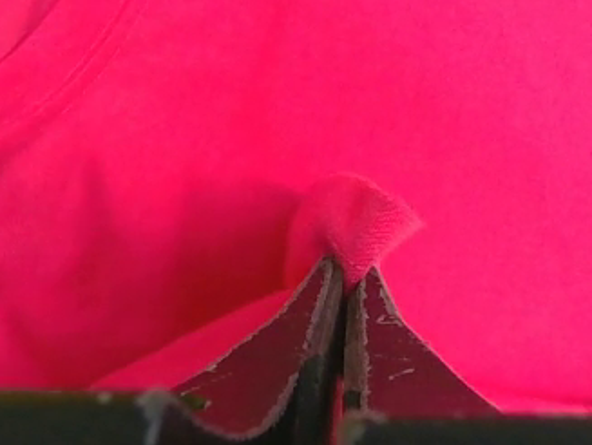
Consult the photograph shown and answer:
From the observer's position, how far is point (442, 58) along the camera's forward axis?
0.29 m

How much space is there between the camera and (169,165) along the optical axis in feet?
0.81

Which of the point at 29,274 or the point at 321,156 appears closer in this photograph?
the point at 29,274

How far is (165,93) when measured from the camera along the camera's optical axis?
24.5 centimetres

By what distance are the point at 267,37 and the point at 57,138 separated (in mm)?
81

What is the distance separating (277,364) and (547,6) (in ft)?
0.91

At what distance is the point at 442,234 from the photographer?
30.6 centimetres

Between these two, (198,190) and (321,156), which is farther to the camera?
(321,156)

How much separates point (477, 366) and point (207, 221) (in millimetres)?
152

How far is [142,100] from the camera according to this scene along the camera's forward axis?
24.2cm

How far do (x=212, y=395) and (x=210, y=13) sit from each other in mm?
194

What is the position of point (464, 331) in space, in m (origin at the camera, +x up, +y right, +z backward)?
(-0.050, 0.078, -0.321)

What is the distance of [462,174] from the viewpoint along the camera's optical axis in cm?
30.5

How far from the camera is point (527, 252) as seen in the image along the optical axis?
0.33 m

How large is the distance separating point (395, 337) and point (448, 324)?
0.23 meters

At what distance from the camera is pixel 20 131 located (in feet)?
0.75

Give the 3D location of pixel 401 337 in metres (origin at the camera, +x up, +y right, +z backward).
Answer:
(-0.016, 0.015, -0.101)

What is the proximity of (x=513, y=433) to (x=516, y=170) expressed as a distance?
0.30m

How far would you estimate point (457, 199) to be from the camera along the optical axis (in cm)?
30.6

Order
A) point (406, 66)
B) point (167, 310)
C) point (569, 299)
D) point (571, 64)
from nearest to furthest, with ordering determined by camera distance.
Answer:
1. point (167, 310)
2. point (406, 66)
3. point (571, 64)
4. point (569, 299)

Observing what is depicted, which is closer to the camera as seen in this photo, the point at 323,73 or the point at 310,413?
the point at 310,413

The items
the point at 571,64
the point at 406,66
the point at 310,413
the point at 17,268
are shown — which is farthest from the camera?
the point at 571,64

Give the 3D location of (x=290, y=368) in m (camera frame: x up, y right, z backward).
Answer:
(-0.018, 0.000, -0.090)
